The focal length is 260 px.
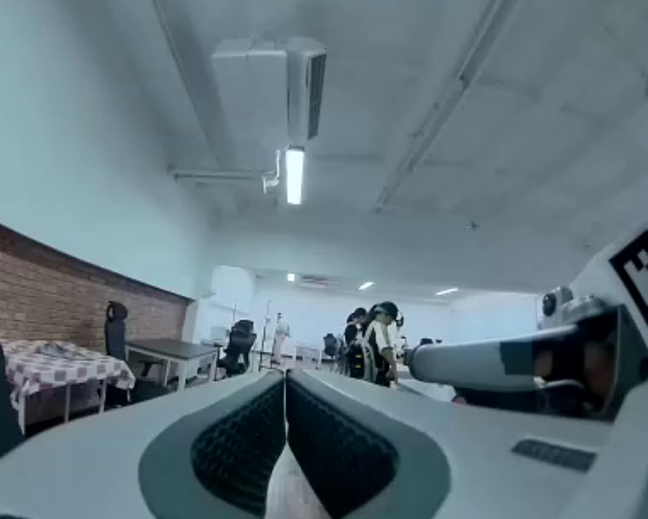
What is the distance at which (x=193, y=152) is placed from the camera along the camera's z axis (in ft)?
9.04

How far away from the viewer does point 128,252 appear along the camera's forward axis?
198.7 centimetres

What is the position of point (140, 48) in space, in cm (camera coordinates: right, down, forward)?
(-139.6, -170.8, 134.3)

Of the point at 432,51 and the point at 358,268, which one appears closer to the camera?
the point at 432,51

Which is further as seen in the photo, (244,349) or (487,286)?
(487,286)

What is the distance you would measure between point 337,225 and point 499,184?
9.144 feet

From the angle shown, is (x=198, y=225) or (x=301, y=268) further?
(x=301, y=268)

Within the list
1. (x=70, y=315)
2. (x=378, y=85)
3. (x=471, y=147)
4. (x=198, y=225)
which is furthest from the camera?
(x=198, y=225)

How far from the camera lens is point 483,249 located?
474.7cm

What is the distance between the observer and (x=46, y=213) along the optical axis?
1020 mm

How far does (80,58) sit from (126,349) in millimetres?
2647

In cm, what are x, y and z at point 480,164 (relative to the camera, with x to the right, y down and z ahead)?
(225.6, -132.1, 332.4)

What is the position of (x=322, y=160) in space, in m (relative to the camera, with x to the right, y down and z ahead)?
(-0.002, -1.338, 3.347)

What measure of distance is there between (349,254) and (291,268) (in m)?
1.03

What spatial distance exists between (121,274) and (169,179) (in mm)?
1259

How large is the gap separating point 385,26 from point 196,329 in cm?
454.6

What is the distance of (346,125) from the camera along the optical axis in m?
2.71

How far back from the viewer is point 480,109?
2413 mm

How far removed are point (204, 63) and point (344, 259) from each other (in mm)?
3469

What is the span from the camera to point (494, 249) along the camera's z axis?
477.2 cm

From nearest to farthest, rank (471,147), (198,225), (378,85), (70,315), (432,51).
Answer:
1. (70,315)
2. (432,51)
3. (378,85)
4. (471,147)
5. (198,225)

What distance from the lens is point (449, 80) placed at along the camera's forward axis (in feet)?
6.58

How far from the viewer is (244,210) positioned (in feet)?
14.53
